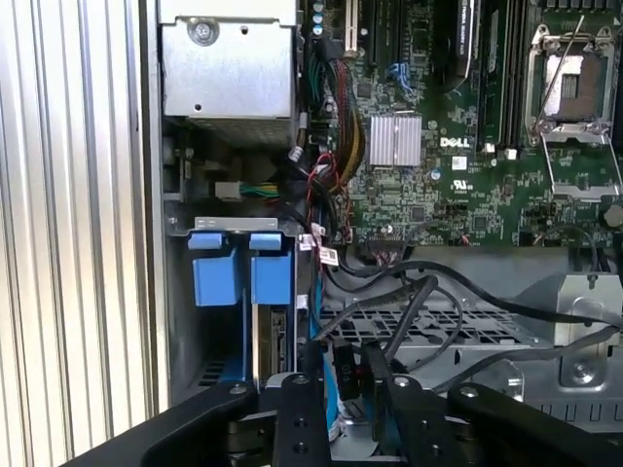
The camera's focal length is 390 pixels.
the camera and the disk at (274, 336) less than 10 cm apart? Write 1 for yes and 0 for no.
0
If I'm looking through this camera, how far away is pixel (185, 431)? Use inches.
3.3
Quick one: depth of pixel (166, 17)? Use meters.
0.180
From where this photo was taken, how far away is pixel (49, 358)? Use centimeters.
35.7
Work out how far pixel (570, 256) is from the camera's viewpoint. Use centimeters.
36.7
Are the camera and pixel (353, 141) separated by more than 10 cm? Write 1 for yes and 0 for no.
1
